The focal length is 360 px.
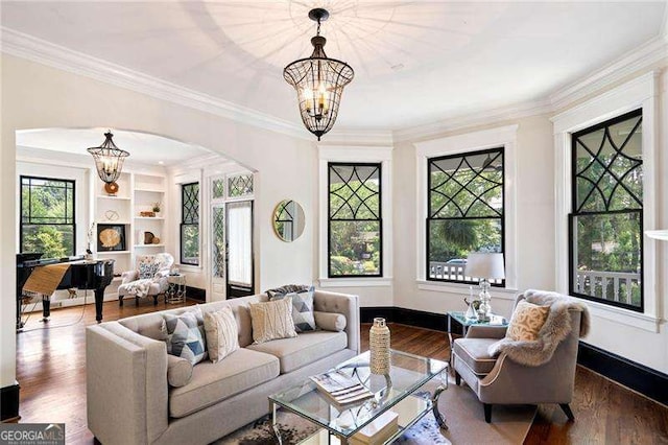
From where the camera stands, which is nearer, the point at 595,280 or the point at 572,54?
the point at 572,54

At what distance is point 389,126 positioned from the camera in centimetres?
532

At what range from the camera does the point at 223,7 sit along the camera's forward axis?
7.91 ft

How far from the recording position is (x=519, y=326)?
288 cm

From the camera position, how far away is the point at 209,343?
277 cm

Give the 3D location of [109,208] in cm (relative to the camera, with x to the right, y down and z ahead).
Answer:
(-464, -29, 743)

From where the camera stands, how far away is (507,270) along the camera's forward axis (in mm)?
4547

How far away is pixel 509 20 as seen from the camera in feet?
8.54

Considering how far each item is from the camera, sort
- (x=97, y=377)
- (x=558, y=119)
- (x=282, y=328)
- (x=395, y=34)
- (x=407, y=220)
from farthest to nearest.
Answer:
(x=407, y=220) → (x=558, y=119) → (x=282, y=328) → (x=395, y=34) → (x=97, y=377)

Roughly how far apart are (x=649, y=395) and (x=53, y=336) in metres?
6.68

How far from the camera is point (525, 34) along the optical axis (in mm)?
2807

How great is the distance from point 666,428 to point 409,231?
338 centimetres

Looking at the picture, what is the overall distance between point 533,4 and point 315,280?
4141 mm

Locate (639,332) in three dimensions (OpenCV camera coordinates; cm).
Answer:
(268, 97, 316)

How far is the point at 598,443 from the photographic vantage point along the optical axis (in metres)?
2.42

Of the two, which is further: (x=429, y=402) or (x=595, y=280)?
(x=595, y=280)

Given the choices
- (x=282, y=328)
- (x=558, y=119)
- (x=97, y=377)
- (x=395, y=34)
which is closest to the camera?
(x=97, y=377)

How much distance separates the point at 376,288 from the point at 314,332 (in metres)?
2.21

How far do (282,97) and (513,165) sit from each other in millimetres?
2944

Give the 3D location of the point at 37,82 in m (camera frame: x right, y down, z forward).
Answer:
(-2.39, -1.13, 2.90)

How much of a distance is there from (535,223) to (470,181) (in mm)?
1024

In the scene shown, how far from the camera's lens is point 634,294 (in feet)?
10.9
